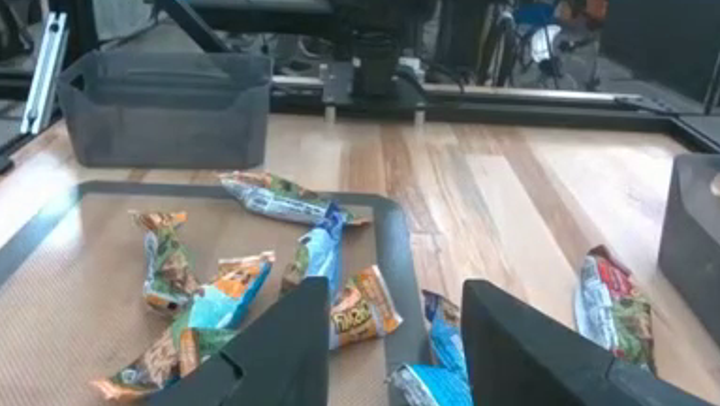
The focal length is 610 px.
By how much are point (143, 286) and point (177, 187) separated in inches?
7.38

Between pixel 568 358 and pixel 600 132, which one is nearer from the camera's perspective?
pixel 568 358

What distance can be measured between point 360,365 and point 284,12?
910 millimetres

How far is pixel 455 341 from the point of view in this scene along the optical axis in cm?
34.7

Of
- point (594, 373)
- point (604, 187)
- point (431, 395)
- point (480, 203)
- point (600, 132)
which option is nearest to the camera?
point (594, 373)

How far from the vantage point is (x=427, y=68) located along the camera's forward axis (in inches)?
32.44

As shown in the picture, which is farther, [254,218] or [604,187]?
[604,187]

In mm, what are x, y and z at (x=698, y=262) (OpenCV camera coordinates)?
(224, 39, 410)

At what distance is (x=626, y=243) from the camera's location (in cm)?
50.1

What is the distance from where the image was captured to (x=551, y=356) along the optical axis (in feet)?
0.25

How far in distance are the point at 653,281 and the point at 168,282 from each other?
34.0cm

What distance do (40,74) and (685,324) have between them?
26.28 inches

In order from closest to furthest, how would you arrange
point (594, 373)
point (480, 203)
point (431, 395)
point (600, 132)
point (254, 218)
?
point (594, 373), point (431, 395), point (254, 218), point (480, 203), point (600, 132)

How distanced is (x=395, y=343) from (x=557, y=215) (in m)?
0.24

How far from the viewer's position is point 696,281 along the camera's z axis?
0.41m

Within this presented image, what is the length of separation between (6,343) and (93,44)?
46.3cm

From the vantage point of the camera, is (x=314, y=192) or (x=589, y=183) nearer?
(x=314, y=192)

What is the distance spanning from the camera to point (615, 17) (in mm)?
4287

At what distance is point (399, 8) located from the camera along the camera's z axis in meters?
0.57

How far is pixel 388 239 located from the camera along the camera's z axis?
483mm

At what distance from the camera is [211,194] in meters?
0.54

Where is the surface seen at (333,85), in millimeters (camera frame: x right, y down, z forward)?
(-34, -149, 772)

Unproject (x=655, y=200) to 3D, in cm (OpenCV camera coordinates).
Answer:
(27.8, -0.3, 58.4)
